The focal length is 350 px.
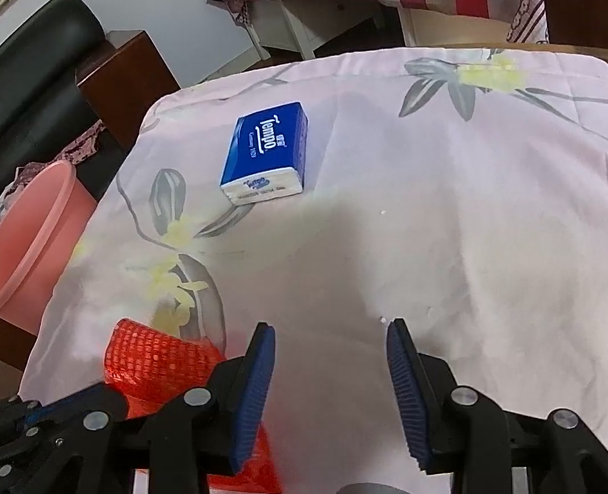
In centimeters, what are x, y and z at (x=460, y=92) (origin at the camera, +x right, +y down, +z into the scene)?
(11.1, -11.1, 21.7)

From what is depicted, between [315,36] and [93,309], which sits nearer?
[93,309]

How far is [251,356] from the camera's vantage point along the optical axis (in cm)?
10.0

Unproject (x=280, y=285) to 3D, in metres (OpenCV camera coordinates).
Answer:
(-0.013, 0.022, 0.198)

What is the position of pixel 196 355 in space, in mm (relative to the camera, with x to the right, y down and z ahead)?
(-51, 51, 154)

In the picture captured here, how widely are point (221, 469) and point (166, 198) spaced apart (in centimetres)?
25.9

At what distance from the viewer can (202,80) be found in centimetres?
144.2

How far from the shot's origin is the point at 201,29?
4.200ft

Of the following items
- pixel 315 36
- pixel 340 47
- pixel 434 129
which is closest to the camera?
pixel 434 129

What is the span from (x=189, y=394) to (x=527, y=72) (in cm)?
29.7

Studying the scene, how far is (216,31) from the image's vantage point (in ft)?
4.350

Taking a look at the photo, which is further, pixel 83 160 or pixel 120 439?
pixel 83 160

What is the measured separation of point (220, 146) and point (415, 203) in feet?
0.606

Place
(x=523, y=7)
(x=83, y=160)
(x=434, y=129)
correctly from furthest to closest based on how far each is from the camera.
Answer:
1. (x=83, y=160)
2. (x=523, y=7)
3. (x=434, y=129)

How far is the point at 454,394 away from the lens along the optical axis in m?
0.075

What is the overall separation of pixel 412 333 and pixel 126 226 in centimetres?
25.4

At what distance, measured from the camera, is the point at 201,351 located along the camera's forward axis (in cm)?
15.8

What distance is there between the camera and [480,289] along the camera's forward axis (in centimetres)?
15.3

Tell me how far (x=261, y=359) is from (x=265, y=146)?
6.34 inches

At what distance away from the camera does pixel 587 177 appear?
5.97 inches

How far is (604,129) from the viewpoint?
0.527ft

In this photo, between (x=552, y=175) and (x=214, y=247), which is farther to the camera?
(x=214, y=247)
